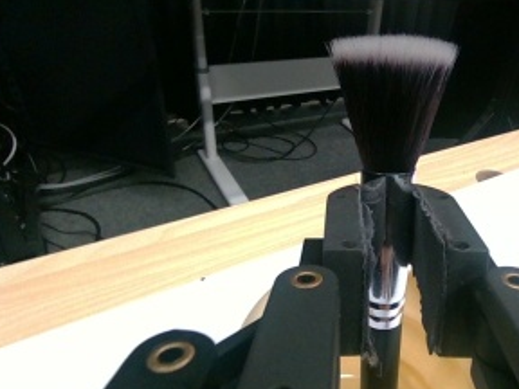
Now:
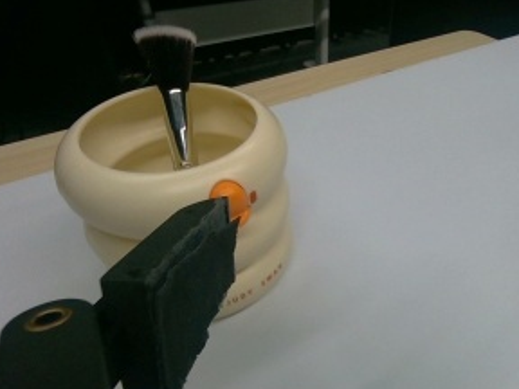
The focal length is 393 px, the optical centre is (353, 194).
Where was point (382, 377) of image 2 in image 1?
out of view
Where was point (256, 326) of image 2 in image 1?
out of view
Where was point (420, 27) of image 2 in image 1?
[467, 97]
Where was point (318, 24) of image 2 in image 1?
hidden
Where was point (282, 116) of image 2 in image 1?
hidden
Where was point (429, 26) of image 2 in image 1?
[476, 96]
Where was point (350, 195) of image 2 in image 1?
hidden
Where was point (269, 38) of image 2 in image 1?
[311, 94]
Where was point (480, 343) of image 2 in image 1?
out of view
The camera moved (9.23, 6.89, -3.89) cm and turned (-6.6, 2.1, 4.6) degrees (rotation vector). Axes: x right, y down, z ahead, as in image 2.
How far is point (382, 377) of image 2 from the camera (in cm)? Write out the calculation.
In image 1: out of view, so can't triangulate
Depth by eye: about 20.9 cm
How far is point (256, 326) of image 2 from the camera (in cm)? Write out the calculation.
In image 1: out of view, so can't triangulate
Depth by eye: about 22.6 cm
